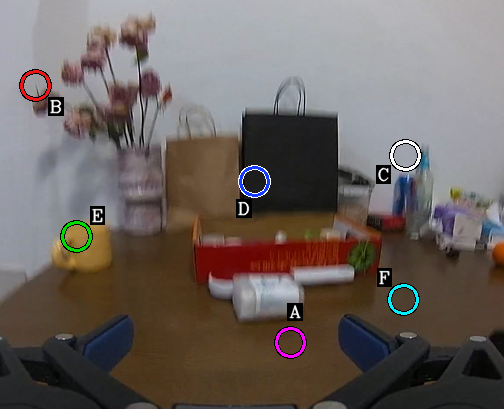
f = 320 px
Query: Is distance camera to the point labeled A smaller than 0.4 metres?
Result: yes
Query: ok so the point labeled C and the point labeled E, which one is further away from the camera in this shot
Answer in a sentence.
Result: Of the point labeled C and the point labeled E, the one farther from the camera is the point labeled C.
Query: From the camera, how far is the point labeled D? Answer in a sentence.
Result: The camera sees the point labeled D at a depth of 0.841 metres.
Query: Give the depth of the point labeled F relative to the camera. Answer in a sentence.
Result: The depth of the point labeled F is 0.446 metres.
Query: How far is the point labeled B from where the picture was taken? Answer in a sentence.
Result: The scene depth at the point labeled B is 0.844 metres.
